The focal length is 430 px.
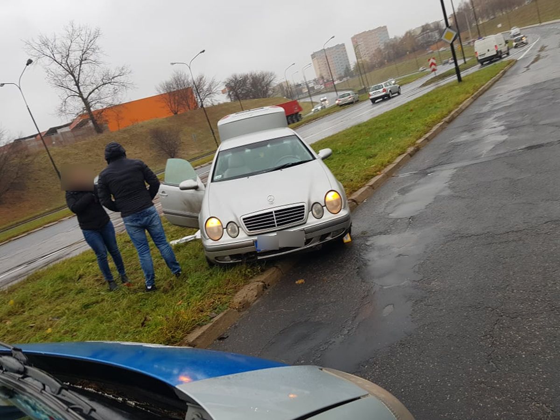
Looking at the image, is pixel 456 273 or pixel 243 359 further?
pixel 456 273

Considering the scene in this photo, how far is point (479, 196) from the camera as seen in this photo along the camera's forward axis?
19.7 ft

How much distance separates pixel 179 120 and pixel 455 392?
221ft

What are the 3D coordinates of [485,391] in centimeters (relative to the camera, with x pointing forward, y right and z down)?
(249, 118, 104)

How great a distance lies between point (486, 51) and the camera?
140ft

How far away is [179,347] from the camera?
2.37 m

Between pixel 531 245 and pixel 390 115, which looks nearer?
pixel 531 245

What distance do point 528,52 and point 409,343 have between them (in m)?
45.5

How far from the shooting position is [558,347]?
267 cm

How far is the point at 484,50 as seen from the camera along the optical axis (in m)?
42.7

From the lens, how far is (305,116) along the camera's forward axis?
2335 inches

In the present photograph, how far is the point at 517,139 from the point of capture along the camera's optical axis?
8703mm

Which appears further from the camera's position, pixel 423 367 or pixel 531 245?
pixel 531 245

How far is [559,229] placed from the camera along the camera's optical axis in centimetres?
427

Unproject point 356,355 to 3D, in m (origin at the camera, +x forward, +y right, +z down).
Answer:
(3.16, 0.56, 1.06)

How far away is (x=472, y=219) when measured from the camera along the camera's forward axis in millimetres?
5250

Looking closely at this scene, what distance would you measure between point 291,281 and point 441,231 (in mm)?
1870

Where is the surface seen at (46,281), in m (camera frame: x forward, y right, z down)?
(7.33, -3.94, 1.21)

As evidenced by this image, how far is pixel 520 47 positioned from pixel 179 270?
209 ft

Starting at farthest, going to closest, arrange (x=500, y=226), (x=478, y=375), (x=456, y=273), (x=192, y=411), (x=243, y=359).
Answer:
(x=500, y=226)
(x=456, y=273)
(x=478, y=375)
(x=243, y=359)
(x=192, y=411)

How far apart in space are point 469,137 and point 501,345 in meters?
8.54

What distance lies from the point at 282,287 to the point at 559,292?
2.66 metres

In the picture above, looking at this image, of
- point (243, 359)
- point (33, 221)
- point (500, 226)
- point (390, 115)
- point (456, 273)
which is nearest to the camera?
point (243, 359)
